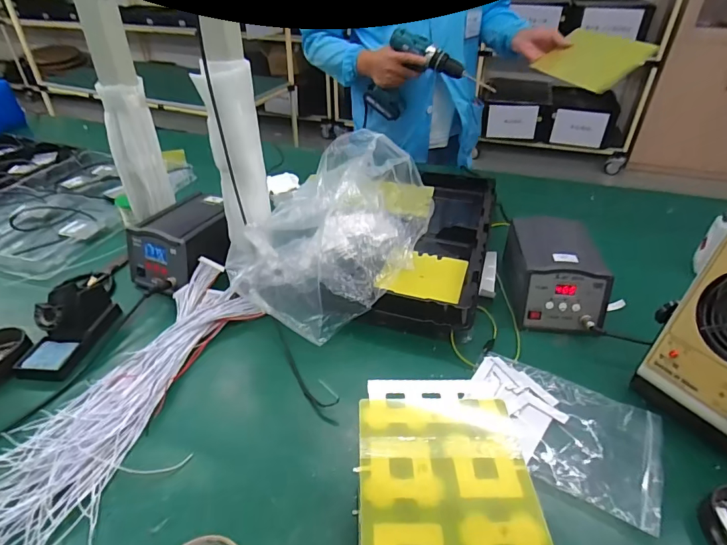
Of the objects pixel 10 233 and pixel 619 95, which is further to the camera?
pixel 619 95

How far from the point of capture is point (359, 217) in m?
0.692

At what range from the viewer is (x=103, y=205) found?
1020mm

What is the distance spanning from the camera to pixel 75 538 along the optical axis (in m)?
0.446

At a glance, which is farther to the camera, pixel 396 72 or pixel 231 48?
pixel 396 72

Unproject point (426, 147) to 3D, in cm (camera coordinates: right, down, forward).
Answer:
(16.9, -33.4, 119.0)

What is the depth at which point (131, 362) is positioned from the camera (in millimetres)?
598

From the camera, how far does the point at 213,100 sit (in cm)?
60.9

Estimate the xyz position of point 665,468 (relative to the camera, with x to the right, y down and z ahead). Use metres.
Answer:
(0.339, 0.220, 0.500)

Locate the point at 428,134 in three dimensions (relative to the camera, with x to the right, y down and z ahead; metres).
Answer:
(0.171, -0.362, 1.167)

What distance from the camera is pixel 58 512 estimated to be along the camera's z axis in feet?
1.508

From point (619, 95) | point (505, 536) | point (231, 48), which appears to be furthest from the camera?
point (619, 95)

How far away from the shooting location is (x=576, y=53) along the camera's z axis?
99.2 centimetres

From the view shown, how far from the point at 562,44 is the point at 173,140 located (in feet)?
3.697

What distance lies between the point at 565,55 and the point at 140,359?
105.4 cm

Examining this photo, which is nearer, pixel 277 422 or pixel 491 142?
pixel 277 422

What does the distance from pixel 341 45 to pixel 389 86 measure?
0.159 meters

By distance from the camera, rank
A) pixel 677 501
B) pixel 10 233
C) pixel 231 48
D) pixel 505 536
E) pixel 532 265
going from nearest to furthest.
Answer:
pixel 505 536 < pixel 677 501 < pixel 231 48 < pixel 532 265 < pixel 10 233

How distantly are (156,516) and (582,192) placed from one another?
3.325 feet

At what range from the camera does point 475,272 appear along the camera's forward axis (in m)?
0.689

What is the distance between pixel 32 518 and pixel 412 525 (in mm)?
398

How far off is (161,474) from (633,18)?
8.292 feet

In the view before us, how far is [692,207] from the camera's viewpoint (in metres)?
0.937
